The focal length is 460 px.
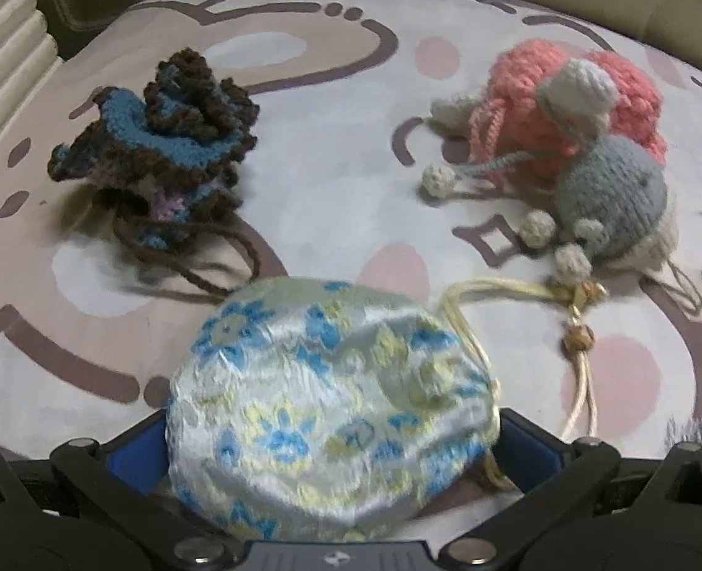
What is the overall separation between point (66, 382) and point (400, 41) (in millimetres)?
266

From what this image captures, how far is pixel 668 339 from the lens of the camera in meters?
0.17

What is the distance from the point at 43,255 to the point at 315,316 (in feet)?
0.49

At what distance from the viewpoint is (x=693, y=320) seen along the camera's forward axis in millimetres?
172

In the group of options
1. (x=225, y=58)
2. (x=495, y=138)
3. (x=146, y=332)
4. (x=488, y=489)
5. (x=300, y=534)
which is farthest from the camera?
(x=225, y=58)

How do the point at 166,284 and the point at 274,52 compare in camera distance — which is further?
the point at 274,52

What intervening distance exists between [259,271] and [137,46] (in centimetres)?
22.7

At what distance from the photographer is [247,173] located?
0.21m

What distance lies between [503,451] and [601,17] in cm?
37.2

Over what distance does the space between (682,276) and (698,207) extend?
0.06 m

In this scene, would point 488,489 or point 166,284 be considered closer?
point 488,489

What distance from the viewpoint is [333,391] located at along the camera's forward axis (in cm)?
12.0

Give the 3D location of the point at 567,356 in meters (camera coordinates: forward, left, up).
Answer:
(0.162, -0.083, -0.026)

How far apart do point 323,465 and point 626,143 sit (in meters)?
0.16

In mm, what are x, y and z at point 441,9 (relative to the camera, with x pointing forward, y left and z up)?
(287, -66, 199)

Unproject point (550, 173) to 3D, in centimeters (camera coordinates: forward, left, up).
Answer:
(19.5, -9.2, 5.2)

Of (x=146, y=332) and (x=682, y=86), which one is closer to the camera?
(x=146, y=332)

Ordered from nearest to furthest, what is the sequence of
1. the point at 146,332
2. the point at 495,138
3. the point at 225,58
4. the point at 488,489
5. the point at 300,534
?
1. the point at 300,534
2. the point at 488,489
3. the point at 146,332
4. the point at 495,138
5. the point at 225,58

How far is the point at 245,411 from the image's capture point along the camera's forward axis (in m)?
0.12

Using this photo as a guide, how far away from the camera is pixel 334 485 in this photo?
105 millimetres

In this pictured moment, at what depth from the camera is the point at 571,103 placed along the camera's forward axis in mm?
155

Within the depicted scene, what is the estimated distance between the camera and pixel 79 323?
0.541 feet

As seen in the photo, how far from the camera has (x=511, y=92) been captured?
179 millimetres
